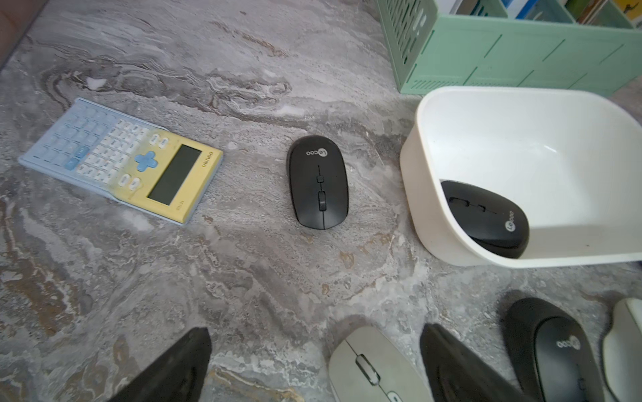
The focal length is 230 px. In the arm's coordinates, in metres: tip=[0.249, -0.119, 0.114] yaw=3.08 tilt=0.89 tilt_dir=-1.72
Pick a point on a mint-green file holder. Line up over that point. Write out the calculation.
Mint-green file holder: at (489, 49)
Where the gripper would land: (302, 322)
Gap right in the picture ≈ 0.202 m
Gap up in the picture ≈ 0.262 m
Picture right, in the arm's axes = (cos(yaw), sin(yaw)) = (cos(3.08), sin(3.08)) = (-0.998, 0.062)
Picture up, in the arm's axes = (-sin(yaw), cos(yaw)) = (-0.062, -0.998)
Move = gap right × picture right + gap up × picture up = 0.202 × (-0.998, 0.062) + 0.262 × (-0.062, -0.998) = (-0.218, -0.249) m
New position = tip + move = (0.249, -0.119) + (-0.218, -0.249) = (0.031, -0.368) m
Distance to move = √((-0.218)² + (-0.249)²) = 0.331 m
Lined up before the move (within 0.02 m)? 0.331 ≥ 0.02, so no
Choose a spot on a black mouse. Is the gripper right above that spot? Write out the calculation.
Black mouse: at (317, 176)
Where the gripper would land: (302, 322)
Gap right in the picture ≈ 0.010 m
Gap up in the picture ≈ 0.116 m
Picture right, in the arm's axes = (cos(yaw), sin(yaw)) = (cos(3.08), sin(3.08)) = (-0.998, 0.062)
Picture up, in the arm's axes = (-sin(yaw), cos(yaw)) = (-0.062, -0.998)
Move = gap right × picture right + gap up × picture up = 0.010 × (-0.998, 0.062) + 0.116 × (-0.062, -0.998) = (-0.017, -0.115) m
New position = tip + move = (0.249, -0.119) + (-0.017, -0.115) = (0.232, -0.234) m
Distance to move = √((-0.017)² + (-0.115)²) = 0.116 m
Lined up (within 0.02 m)? 0.116 ≥ 0.02, so no
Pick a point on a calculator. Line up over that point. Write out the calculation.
Calculator: at (101, 149)
Where the gripper would land: (302, 322)
Gap right in the picture ≈ -0.194 m
Gap up in the picture ≈ 0.138 m
Picture right, in the arm's axes = (cos(yaw), sin(yaw)) = (cos(3.08), sin(3.08)) = (-0.998, 0.062)
Picture up, in the arm's axes = (-sin(yaw), cos(yaw)) = (-0.062, -0.998)
Move = gap right × picture right + gap up × picture up = -0.194 × (-0.998, 0.062) + 0.138 × (-0.062, -0.998) = (0.185, -0.150) m
New position = tip + move = (0.249, -0.119) + (0.185, -0.150) = (0.434, -0.269) m
Distance to move = √(0.185² + (-0.150)²) = 0.238 m
Lined up before the move (within 0.02 m)? 0.238 ≥ 0.02, so no
